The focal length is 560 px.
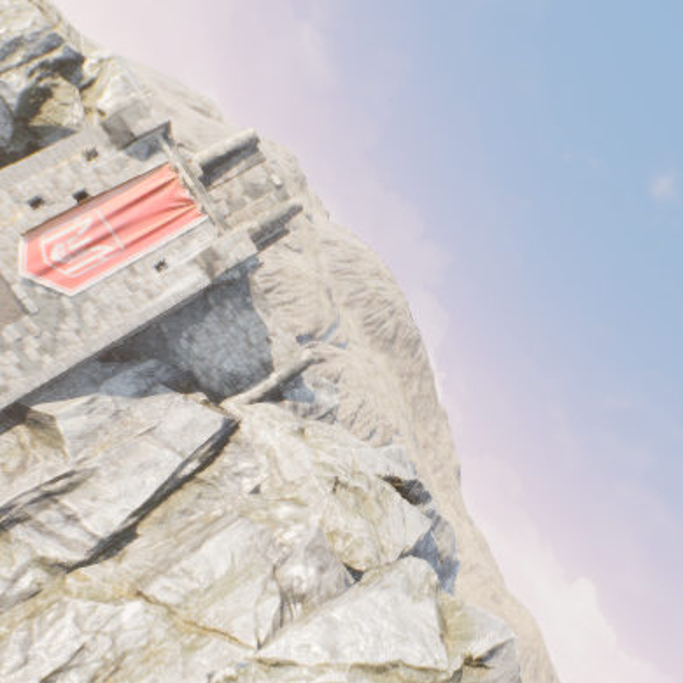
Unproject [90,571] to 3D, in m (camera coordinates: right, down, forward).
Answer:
(-10.78, 10.10, 24.68)

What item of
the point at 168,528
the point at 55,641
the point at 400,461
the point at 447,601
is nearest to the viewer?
the point at 55,641

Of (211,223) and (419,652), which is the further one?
(211,223)

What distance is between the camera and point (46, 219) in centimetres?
2956

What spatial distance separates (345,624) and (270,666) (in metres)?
3.26

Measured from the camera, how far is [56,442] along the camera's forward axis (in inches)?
1110

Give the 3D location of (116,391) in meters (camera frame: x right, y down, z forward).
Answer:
(-11.58, 2.83, 30.76)

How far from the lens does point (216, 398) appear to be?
33363mm

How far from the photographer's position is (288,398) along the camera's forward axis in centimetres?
3468

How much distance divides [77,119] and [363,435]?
142ft

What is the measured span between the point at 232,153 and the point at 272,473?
64.9 feet

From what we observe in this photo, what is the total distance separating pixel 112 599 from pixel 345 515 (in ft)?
36.6

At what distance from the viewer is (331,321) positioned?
262 ft

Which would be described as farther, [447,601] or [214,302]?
[214,302]

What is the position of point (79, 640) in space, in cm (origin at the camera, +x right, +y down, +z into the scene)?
(-944, 1094, 2046)

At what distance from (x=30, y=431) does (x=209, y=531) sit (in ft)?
34.0

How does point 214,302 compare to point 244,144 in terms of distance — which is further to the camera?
point 244,144

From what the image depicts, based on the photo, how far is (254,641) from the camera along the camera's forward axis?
792 inches

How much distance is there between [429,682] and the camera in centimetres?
2014

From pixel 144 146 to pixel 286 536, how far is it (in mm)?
20713

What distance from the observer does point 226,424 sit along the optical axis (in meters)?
31.2

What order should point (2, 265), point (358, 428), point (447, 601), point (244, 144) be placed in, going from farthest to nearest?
point (358, 428), point (244, 144), point (2, 265), point (447, 601)

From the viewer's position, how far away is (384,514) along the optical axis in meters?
30.7
